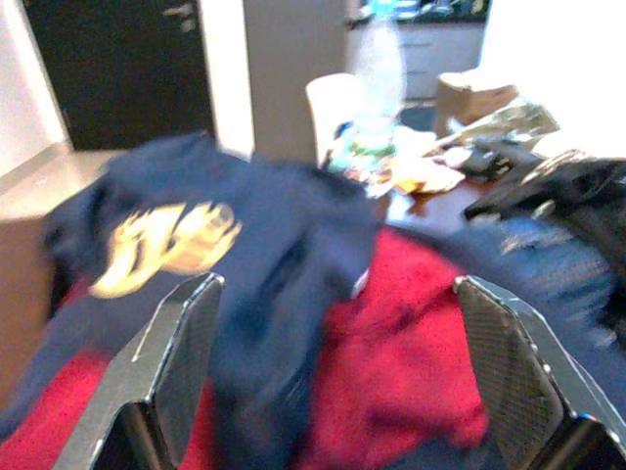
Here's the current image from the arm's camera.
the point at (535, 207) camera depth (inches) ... 14.8
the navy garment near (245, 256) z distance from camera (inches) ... 6.9
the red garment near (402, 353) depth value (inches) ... 7.4
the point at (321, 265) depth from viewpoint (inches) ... 7.3
